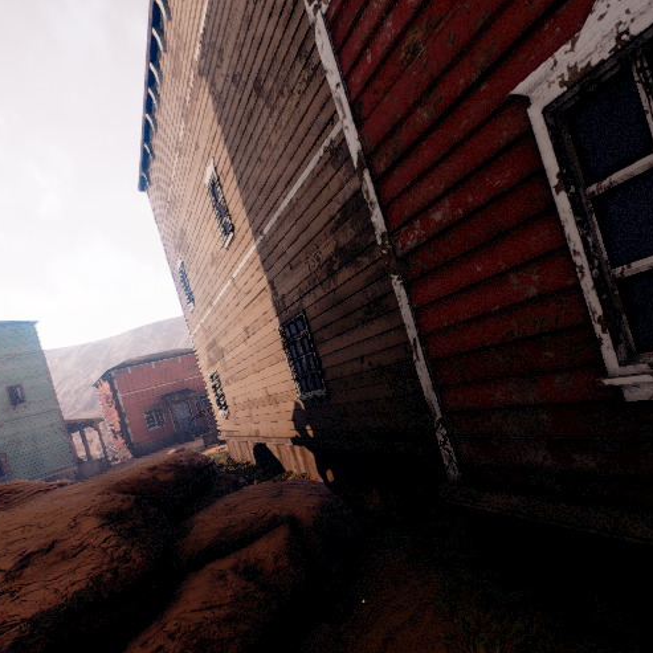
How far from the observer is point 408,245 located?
129 inches

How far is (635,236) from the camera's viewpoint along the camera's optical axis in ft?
16.8

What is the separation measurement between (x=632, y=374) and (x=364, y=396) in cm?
444

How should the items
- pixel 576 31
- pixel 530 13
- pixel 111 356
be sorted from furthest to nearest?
pixel 111 356
pixel 530 13
pixel 576 31

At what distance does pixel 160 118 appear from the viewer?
1304cm

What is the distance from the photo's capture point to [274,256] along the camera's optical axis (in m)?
8.01

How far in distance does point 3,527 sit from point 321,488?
3.41m

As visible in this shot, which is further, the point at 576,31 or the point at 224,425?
the point at 224,425

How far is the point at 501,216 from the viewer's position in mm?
2493

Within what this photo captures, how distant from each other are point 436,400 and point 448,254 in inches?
45.8

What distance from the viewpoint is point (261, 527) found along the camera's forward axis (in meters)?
4.40

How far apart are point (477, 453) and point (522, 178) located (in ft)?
6.32

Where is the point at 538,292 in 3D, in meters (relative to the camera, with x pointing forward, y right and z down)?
(2.35, 1.22, -0.20)

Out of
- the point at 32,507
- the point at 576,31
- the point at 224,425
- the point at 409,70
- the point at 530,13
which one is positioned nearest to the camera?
the point at 576,31

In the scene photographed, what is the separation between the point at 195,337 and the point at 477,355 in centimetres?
1465

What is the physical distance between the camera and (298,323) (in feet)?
26.9

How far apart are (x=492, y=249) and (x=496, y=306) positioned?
0.36 metres

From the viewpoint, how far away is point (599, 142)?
17.0 feet

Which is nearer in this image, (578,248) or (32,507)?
(578,248)

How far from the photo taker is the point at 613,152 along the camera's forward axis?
17.4 ft

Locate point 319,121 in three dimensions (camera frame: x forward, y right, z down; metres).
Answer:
(5.73, -0.05, -2.63)

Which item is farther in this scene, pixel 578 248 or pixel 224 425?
pixel 224 425

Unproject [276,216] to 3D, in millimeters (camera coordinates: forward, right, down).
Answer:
(7540, -824, -1858)
